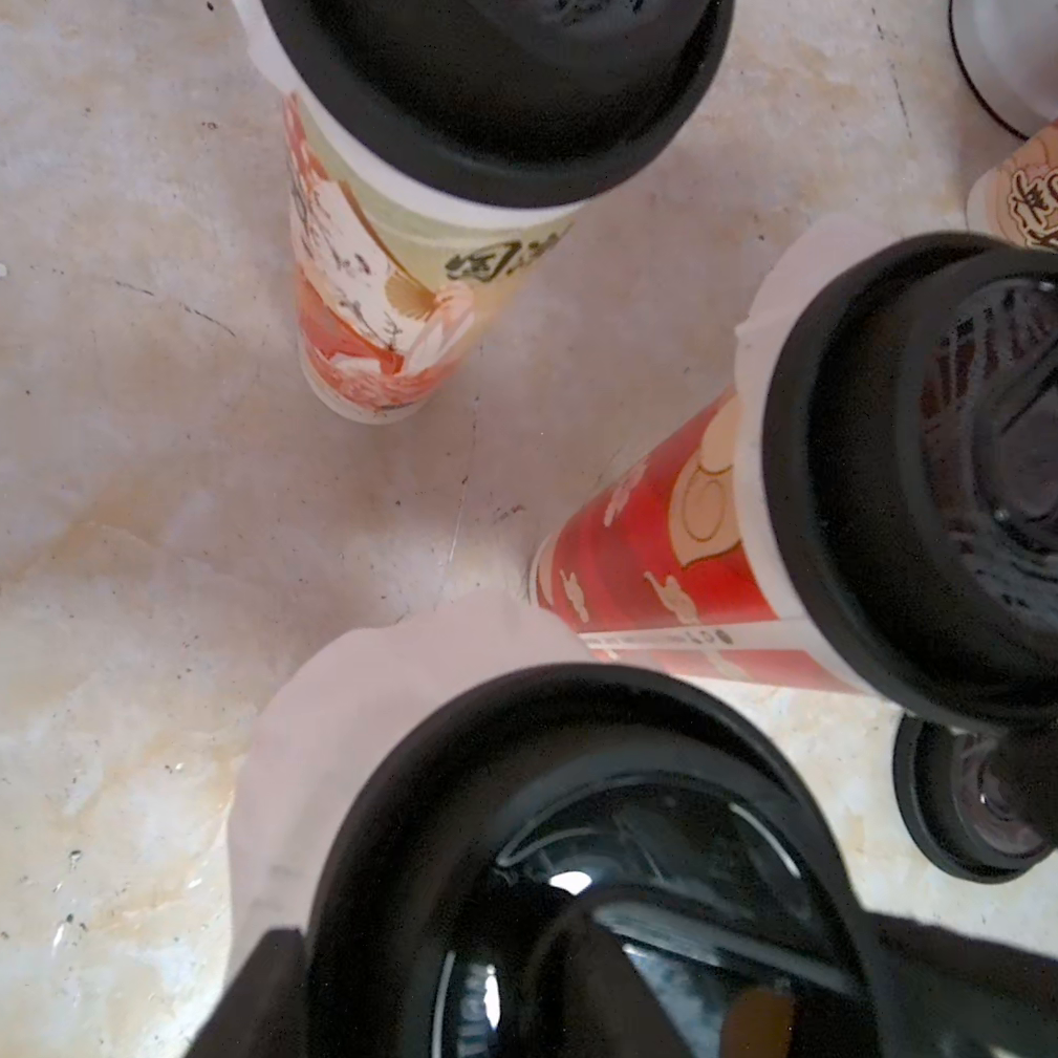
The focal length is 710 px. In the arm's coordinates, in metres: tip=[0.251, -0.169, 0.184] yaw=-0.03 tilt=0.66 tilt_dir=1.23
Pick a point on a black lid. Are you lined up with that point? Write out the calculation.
Black lid: at (515, 67)
Going straight down, the gripper lands at: (432, 964)
Error right in the image ≈ 0.011 m
Error up in the image ≈ 0.121 m
Image right, in the arm's axes = (cos(yaw), sin(yaw)) = (cos(-0.03), sin(-0.03)) = (1.000, -0.030)
Image up, in the arm's axes = (-sin(yaw), cos(yaw)) = (0.030, 1.000)
Move = error right · image right + error up · image up = 0.011 · (1.000, -0.030) + 0.121 · (0.030, 1.000) = (0.015, 0.121) m
Target = tip + move = (0.251, -0.169) + (0.015, 0.121) = (0.266, -0.048) m
Length of the move = √(0.015² + 0.121²) = 0.122 m
Lined up (within 0.02 m)? 0.122 ≥ 0.02, so no
